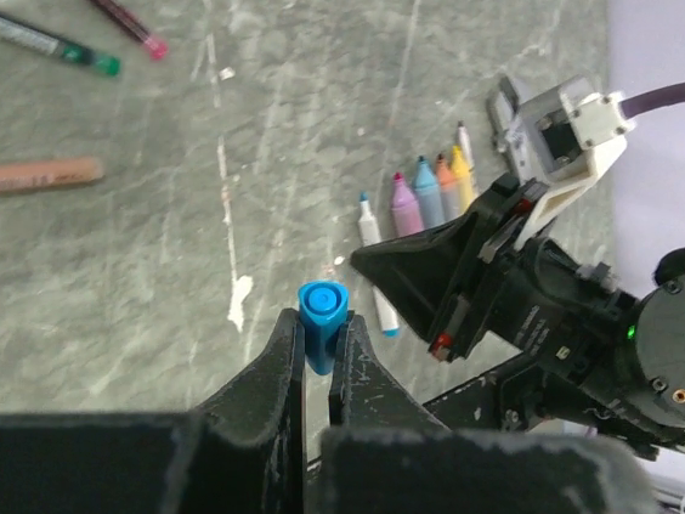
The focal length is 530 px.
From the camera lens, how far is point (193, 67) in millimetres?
293

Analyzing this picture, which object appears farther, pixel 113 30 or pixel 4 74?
pixel 113 30

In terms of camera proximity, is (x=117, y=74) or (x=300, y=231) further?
(x=300, y=231)

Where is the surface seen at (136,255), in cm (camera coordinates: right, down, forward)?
(-10.7, -0.1, 27.5)

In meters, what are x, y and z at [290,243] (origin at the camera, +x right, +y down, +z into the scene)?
(-0.033, -0.009, 0.343)

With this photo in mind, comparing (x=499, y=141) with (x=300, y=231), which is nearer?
(x=300, y=231)

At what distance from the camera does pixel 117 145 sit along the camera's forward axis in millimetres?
267

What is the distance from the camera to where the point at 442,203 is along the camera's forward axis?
0.429 metres

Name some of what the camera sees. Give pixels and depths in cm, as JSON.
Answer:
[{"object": "tabletop", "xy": [142, 270], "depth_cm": 27.8}]

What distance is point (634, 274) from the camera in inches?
29.99

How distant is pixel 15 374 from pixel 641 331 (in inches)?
10.45

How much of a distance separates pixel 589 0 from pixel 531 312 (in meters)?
0.553

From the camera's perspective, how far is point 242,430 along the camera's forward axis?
71mm

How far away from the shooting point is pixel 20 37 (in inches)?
9.07

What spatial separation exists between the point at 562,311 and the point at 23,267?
10.07 inches

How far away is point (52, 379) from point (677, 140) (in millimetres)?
772

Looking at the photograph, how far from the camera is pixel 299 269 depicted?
347 millimetres

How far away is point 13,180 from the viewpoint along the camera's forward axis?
22.9 cm
